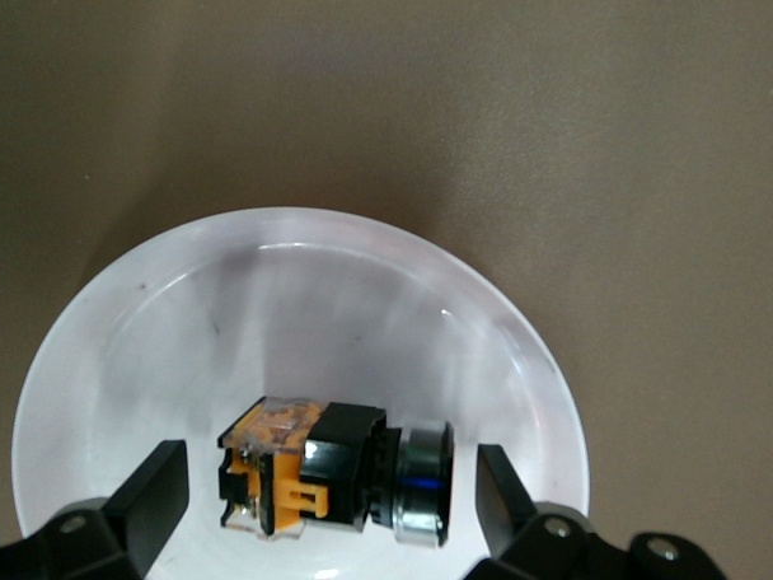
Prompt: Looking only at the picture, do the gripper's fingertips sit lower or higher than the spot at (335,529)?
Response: Higher.

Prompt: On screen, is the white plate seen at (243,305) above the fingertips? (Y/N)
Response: Y.

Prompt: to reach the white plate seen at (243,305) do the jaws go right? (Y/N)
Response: N.

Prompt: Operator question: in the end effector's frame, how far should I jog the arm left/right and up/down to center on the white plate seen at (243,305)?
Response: 3.1 cm left / 5.0 cm up.

